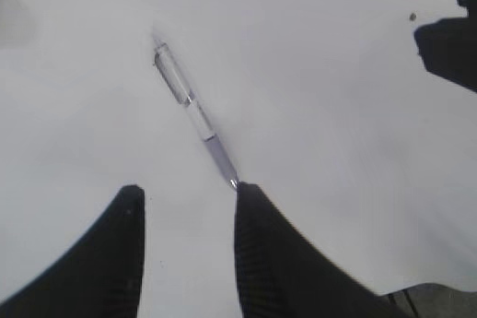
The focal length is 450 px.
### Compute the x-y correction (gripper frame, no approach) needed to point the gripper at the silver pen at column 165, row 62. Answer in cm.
1.7 centimeters left, then 2.8 centimeters down

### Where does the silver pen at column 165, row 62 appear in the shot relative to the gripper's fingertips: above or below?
above

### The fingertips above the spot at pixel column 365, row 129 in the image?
no

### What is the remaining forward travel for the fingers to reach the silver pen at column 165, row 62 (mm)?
242 millimeters

